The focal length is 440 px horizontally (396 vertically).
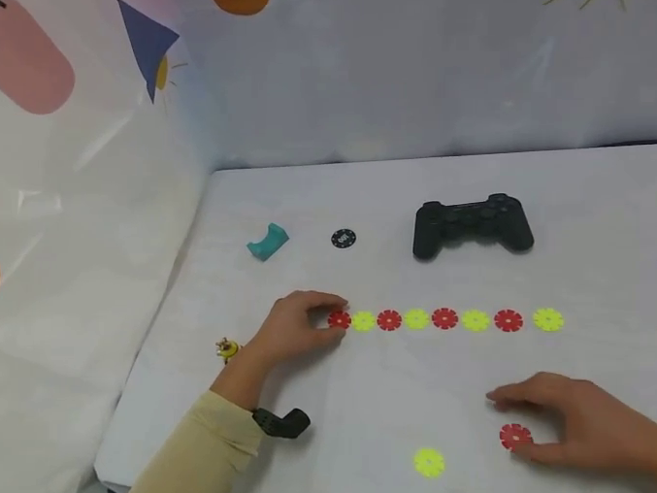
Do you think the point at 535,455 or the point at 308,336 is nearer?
the point at 535,455

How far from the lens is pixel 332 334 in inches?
22.58

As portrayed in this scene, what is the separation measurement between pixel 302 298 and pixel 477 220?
10.41 inches

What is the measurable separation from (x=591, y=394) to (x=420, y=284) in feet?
0.814

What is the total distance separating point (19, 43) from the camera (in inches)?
16.44

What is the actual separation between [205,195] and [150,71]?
0.278 meters

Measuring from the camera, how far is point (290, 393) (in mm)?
567

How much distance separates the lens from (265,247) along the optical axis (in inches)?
27.23

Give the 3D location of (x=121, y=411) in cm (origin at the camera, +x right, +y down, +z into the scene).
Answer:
(-29.1, 25.8, 59.4)

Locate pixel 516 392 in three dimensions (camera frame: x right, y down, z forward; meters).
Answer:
(0.196, 0.171, 0.472)

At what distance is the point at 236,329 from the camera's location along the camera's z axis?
2.015 feet

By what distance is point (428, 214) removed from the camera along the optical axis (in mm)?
640

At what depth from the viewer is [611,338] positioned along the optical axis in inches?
21.23

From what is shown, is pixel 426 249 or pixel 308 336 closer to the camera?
pixel 308 336

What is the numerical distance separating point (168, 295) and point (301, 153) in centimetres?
35.7

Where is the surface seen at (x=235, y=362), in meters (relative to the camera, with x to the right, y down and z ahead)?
(-0.109, 0.151, 0.506)

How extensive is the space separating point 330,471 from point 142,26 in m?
0.659

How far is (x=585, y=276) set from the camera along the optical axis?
587 millimetres

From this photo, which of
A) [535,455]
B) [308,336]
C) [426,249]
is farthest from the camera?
[426,249]

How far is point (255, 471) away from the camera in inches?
20.65

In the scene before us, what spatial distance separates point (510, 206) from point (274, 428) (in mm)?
437

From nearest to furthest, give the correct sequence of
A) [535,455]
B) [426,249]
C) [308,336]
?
[535,455]
[308,336]
[426,249]
